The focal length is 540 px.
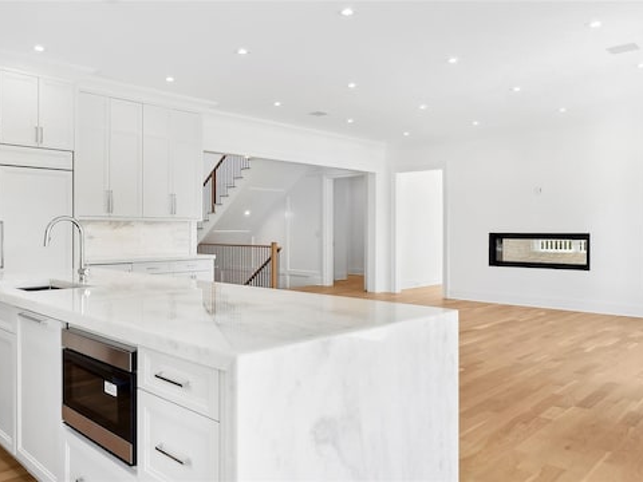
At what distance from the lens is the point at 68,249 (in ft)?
16.7

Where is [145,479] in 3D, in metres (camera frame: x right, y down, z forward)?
(-0.53, 0.73, 1.60)

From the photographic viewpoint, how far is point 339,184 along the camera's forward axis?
43.3 ft

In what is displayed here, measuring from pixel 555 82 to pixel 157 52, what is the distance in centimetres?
410

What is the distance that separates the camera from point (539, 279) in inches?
325

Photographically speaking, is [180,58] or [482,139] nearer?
[180,58]

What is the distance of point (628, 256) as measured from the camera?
749cm

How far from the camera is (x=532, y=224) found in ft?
27.2

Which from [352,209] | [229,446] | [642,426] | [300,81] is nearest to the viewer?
[229,446]

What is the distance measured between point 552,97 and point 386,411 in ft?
19.4

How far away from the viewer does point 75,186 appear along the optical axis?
524 centimetres

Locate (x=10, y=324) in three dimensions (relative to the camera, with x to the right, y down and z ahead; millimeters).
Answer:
(-1456, 392, 2417)

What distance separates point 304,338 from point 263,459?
323 millimetres

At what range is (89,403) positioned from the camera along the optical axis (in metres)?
1.88

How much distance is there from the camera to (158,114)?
606 centimetres

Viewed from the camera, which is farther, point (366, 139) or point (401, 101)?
point (366, 139)

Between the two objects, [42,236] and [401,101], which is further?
[401,101]

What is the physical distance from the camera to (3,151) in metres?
4.63

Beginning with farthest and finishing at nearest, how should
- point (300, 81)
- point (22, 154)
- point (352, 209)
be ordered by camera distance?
point (352, 209)
point (300, 81)
point (22, 154)

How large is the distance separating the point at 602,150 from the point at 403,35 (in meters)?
4.62

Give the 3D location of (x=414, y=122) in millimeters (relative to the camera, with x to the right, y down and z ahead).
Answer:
(1331, -1708, 7856)

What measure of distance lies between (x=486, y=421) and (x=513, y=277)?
561cm

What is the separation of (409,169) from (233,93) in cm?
441
